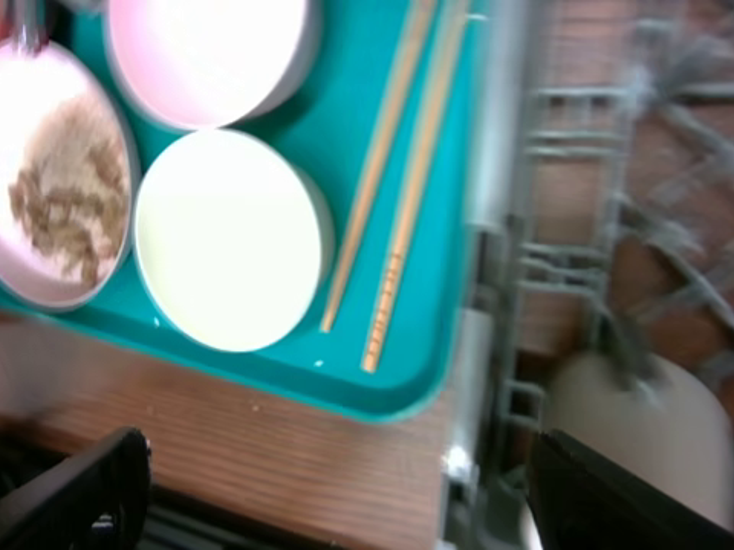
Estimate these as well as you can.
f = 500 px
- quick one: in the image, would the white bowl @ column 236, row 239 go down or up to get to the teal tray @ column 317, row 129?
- up
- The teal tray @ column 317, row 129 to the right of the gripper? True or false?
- false
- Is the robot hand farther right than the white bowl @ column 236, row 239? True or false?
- true
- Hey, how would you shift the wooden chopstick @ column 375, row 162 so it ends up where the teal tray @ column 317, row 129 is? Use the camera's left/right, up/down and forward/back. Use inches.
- 1.3 in left; 0.9 in up; 0.5 in forward
